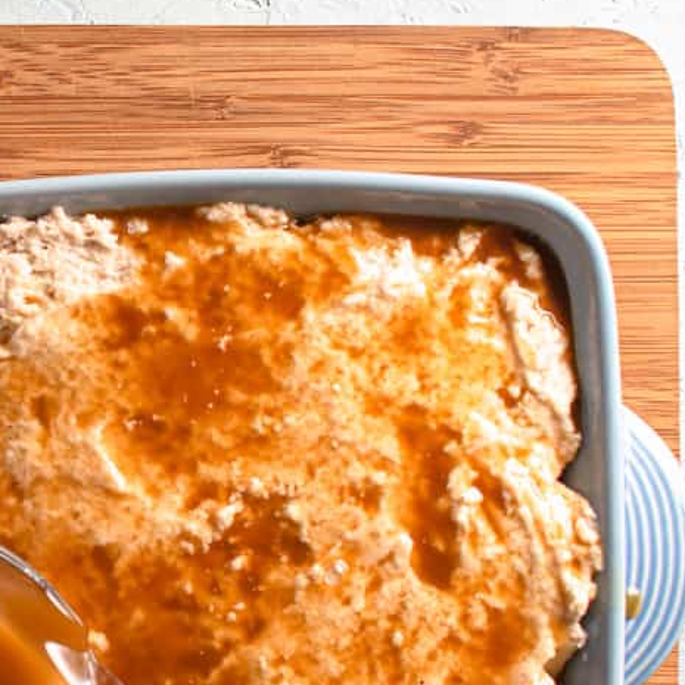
**How far is the ceramic baking dish handle at pixel (653, 550) from where the picture was taken? Reply in plain English.**
By my estimate, the ceramic baking dish handle at pixel (653, 550) is 686 mm from the camera.

**How far from the camera would you say the blue square baking dish is? Reply in plain English.**
The camera sees the blue square baking dish at a depth of 650 mm.

